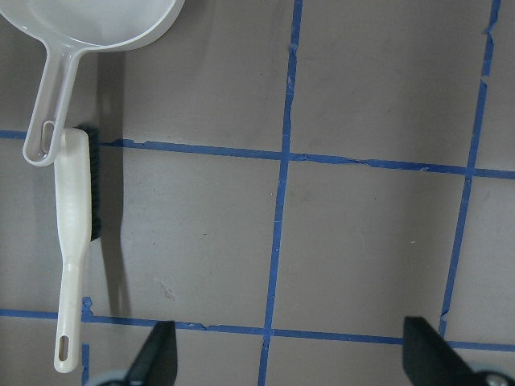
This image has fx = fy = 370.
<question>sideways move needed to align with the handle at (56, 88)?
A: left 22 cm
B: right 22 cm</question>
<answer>A</answer>
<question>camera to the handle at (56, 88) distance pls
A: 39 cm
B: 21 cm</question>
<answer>A</answer>
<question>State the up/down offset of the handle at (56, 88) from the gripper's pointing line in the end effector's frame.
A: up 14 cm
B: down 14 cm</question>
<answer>A</answer>
